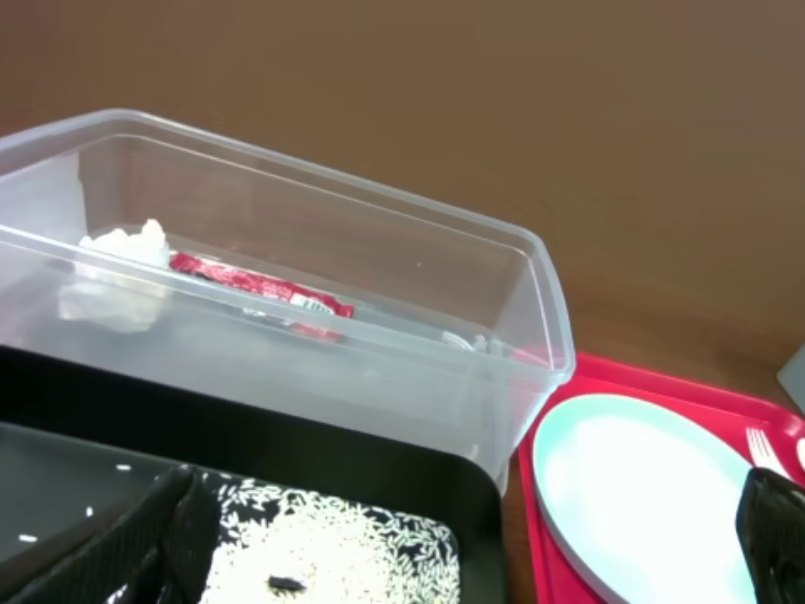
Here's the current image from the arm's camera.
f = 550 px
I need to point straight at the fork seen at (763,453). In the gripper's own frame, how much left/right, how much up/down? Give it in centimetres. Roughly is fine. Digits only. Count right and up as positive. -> +23, -23
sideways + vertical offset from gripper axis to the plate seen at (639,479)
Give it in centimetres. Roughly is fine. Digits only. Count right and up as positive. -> +11, -20
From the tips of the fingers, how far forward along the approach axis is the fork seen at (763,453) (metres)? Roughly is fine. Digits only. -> 0.27
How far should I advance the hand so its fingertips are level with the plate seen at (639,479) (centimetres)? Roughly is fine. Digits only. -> 21
